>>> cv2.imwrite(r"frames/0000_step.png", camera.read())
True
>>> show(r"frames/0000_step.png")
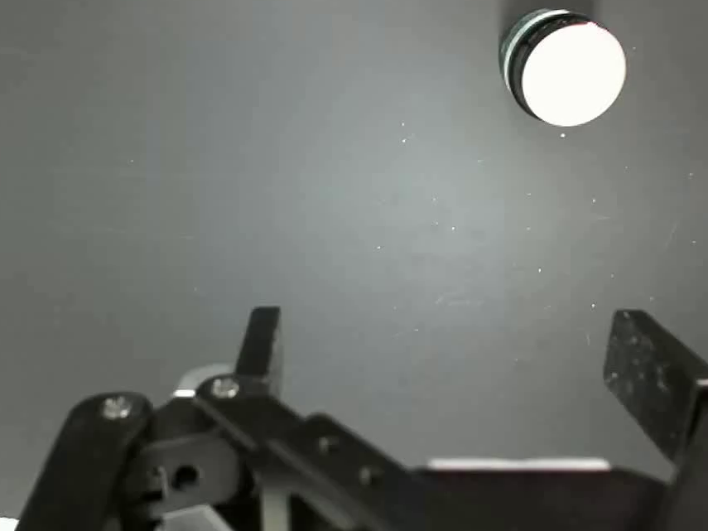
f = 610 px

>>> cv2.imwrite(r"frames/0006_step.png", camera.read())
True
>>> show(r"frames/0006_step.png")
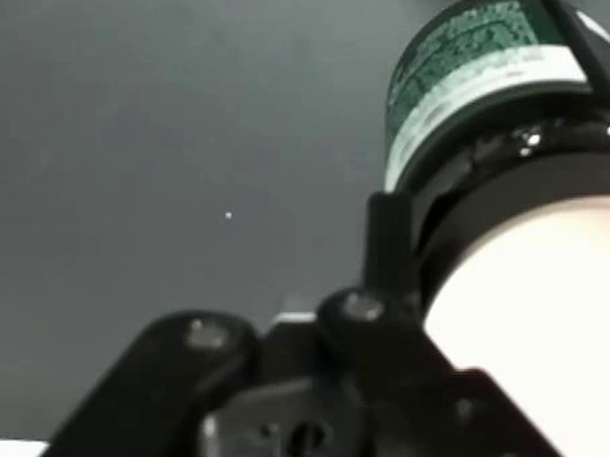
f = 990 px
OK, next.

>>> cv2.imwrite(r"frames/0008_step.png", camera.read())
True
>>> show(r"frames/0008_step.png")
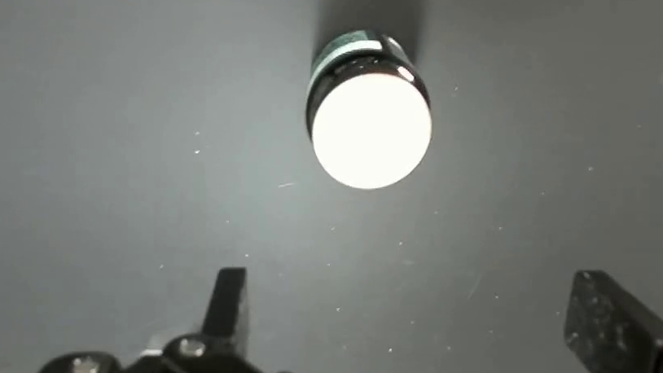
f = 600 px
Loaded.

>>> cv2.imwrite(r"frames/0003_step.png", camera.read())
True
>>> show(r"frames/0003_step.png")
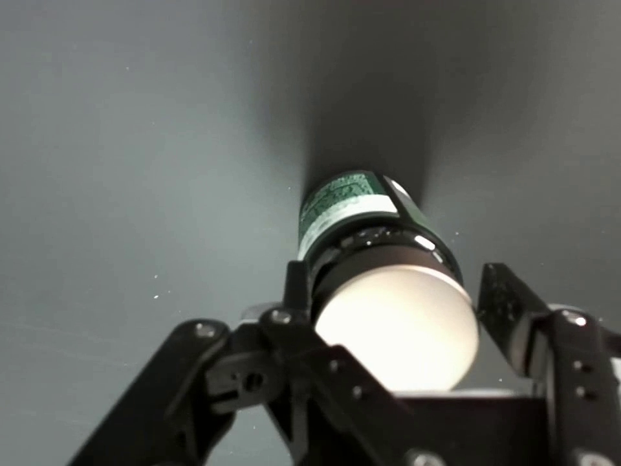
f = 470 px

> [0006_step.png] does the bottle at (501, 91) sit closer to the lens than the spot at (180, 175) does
Yes
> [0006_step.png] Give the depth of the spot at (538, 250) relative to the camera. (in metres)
0.146 m
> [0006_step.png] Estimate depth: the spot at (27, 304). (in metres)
0.412 m
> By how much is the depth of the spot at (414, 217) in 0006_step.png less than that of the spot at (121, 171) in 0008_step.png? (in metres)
0.247 m
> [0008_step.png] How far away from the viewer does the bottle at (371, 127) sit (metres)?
0.277 m
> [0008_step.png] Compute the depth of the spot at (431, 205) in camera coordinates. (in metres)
0.427 m
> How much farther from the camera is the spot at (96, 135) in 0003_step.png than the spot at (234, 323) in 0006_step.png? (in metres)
0.121 m
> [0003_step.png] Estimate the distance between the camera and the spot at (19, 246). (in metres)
0.265 m
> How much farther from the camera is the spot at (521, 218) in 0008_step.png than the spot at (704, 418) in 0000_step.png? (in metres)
0.331 m
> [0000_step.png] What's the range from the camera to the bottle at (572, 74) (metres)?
0.342 m
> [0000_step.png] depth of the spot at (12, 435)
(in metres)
0.695 m
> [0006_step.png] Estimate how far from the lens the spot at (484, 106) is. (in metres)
0.173 m
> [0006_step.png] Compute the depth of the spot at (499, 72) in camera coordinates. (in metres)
0.181 m
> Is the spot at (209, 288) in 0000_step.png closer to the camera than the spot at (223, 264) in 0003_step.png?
No
